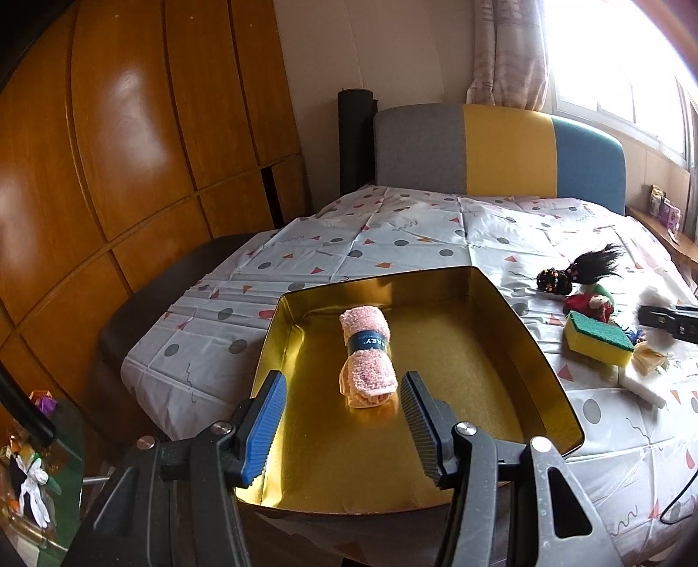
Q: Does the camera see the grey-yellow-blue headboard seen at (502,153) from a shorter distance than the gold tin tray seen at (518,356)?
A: no
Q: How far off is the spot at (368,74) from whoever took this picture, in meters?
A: about 0.948 m
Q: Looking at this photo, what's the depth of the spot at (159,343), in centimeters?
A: about 40.0 cm
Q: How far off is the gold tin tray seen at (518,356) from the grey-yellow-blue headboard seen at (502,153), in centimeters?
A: about 89.7 cm
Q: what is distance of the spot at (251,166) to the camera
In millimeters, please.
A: about 1027 mm
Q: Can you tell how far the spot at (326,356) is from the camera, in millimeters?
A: about 323 mm
